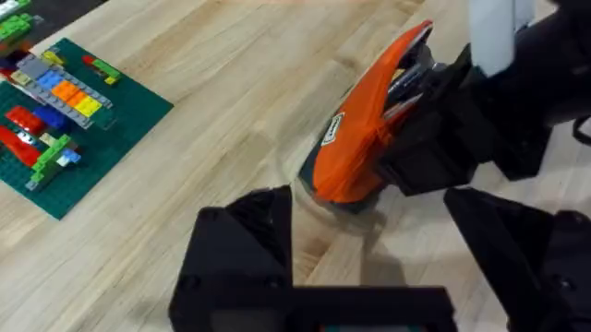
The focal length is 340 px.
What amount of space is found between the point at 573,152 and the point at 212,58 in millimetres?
472

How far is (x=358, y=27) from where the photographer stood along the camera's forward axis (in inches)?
18.58

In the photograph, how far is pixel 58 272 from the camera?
0.296 m

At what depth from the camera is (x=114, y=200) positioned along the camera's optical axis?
32.8 cm

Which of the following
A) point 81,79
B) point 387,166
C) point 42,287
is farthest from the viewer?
point 81,79

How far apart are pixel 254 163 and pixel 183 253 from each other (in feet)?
0.378

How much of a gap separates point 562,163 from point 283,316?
0.477 metres

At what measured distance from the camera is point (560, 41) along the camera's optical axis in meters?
0.161

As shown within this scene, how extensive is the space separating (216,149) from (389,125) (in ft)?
0.601

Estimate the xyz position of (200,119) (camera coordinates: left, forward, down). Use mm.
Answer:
(104, 378, -56)

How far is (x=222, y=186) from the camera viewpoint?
0.348 metres

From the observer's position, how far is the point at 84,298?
0.290 meters

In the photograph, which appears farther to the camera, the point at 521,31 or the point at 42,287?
the point at 42,287

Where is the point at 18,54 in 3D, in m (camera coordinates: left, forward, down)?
(0.237, 0.290, -0.099)

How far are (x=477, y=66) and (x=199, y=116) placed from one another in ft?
0.930

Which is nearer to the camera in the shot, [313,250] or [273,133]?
[313,250]

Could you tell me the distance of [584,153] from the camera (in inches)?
16.96

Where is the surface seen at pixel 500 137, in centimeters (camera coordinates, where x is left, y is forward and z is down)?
(-11.1, 18.0, -1.7)

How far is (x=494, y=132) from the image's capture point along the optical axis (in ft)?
0.591

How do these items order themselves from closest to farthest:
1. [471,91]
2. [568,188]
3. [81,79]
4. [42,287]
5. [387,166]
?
[471,91] < [387,166] < [42,287] < [81,79] < [568,188]

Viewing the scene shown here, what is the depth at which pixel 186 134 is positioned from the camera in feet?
1.209

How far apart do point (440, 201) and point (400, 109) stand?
0.445ft

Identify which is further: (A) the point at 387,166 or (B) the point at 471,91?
(A) the point at 387,166
